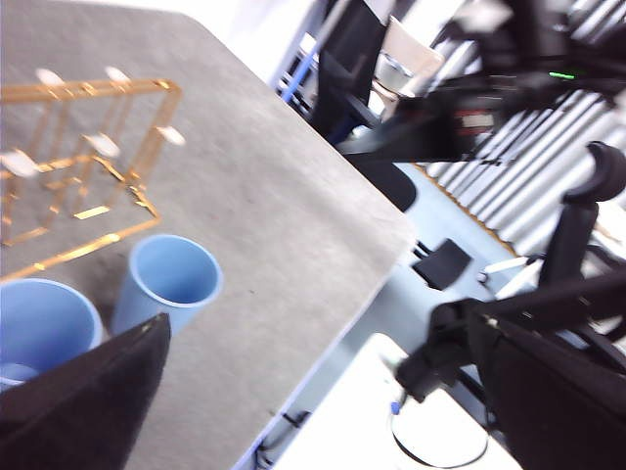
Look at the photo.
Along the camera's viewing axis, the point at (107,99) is 69cm out.
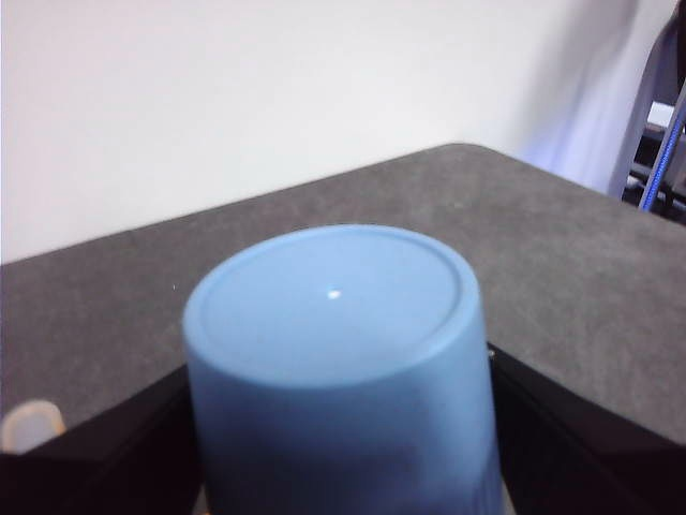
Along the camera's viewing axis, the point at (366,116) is 71cm out.
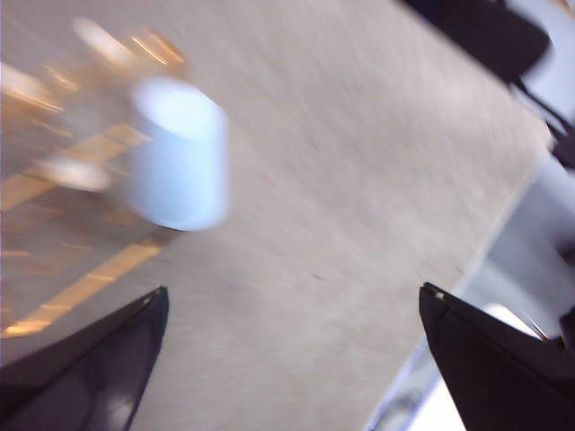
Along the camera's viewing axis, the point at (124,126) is 48cm out.
